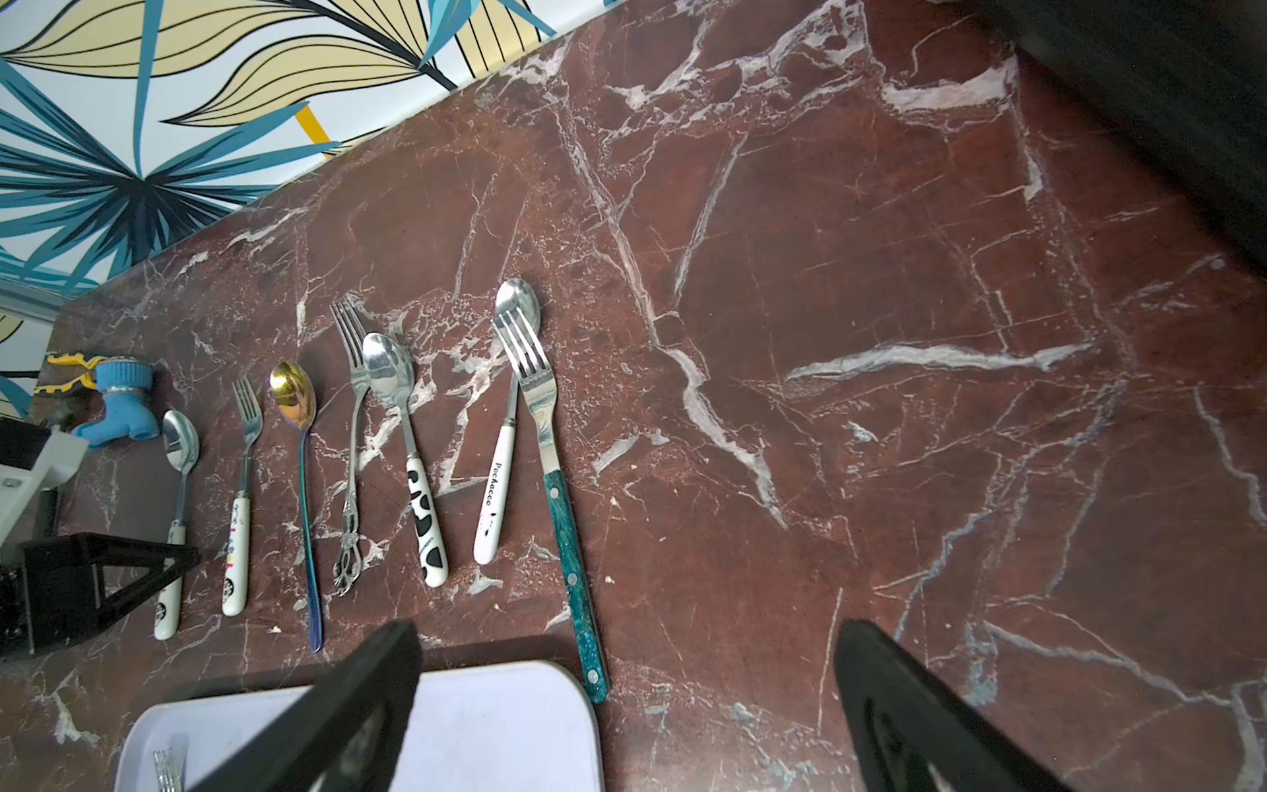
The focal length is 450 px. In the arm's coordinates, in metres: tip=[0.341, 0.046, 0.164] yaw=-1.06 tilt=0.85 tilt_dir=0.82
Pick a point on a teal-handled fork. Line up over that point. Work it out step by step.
Teal-handled fork: pixel (517, 334)
Going straight down, the gripper lands at: (724, 593)
Gap right in the picture ≈ -0.123 m
Gap up in the picture ≈ 0.146 m
Picture right, in the arm's axes = (cos(yaw), sin(yaw)) = (cos(-1.06), sin(-1.06)) = (0.489, -0.872)
Picture up, in the arm's axes = (-sin(yaw), cos(yaw)) = (0.872, 0.489)
Move = gap right × picture right + gap up × picture up = -0.123 × (0.489, -0.872) + 0.146 × (0.872, 0.489) = (0.067, 0.179) m
Target = tip + move = (0.341, 0.046) + (0.067, 0.179) = (0.408, 0.225) m
Distance to move = √(0.067² + 0.179²) = 0.191 m
Lined up to begin with (within 0.02 m)? 0.191 ≥ 0.02, so no
